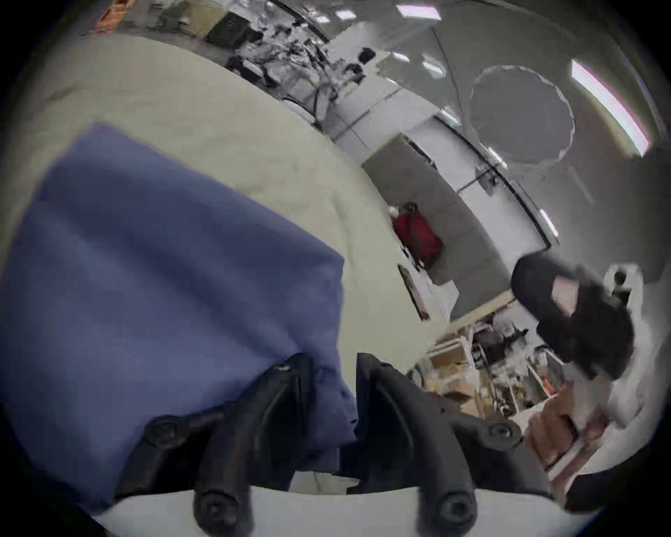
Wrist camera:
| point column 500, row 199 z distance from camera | 4.795 m. |
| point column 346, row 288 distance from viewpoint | 0.264 m. |
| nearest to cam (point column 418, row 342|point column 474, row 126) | Point column 418, row 342. |
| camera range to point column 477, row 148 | 4.718 m. |
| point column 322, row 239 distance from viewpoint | 0.280 m. |
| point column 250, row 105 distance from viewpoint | 0.371 m. |
